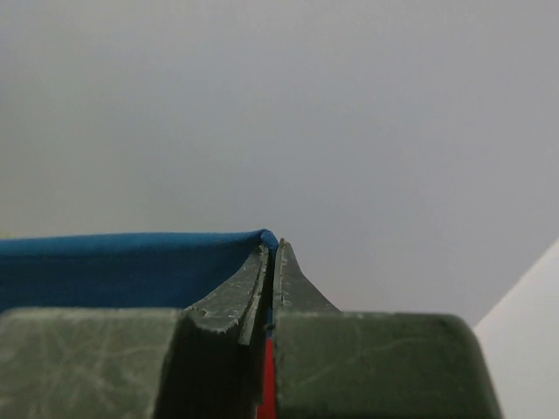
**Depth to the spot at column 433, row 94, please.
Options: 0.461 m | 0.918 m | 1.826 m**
0.461 m

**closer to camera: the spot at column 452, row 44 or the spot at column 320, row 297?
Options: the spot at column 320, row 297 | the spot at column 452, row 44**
the spot at column 320, row 297

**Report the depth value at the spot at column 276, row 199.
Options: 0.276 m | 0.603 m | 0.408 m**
0.603 m

